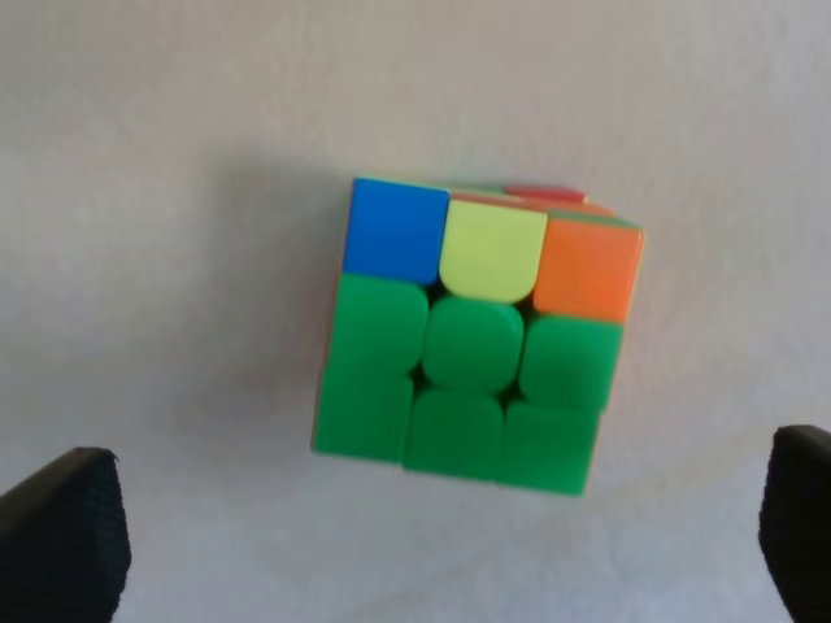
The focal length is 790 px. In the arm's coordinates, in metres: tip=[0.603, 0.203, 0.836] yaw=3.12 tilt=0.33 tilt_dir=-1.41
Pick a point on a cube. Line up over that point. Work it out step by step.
Cube: pixel (474, 343)
Where the gripper would land: (447, 458)
Offset right in the image ≈ 0.005 m
Offset up in the image ≈ 0.021 m
Image right, in the arm's axes = (cos(yaw), sin(yaw)) = (cos(3.12), sin(3.12)) = (-1.000, 0.022)
Image up, in the arm's axes = (-sin(yaw), cos(yaw)) = (-0.022, -1.000)
Move = offset right × image right + offset up × image up = 0.005 × (-1.000, 0.022) + 0.021 × (-0.022, -1.000) = (-0.005, -0.021) m
New position = tip + move = (0.603, 0.203) + (-0.005, -0.021) = (0.598, 0.182) m
Length of the move = √((-0.005)² + (-0.021)²) = 0.022 m
Lined up before the move (within 0.02 m)? 0.022 ≥ 0.02, so no
